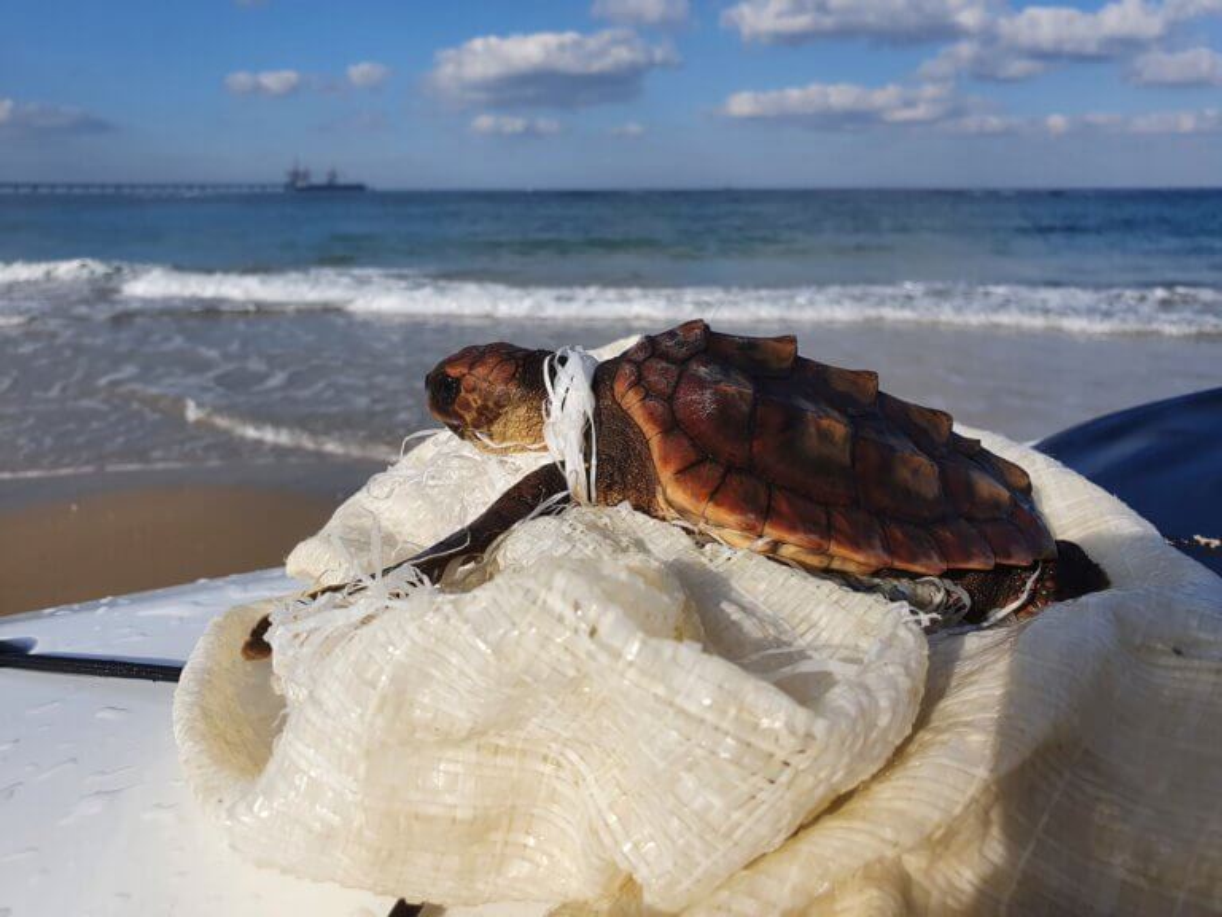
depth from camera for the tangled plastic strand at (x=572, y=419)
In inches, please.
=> 19
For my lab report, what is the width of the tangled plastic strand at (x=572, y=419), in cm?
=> 2
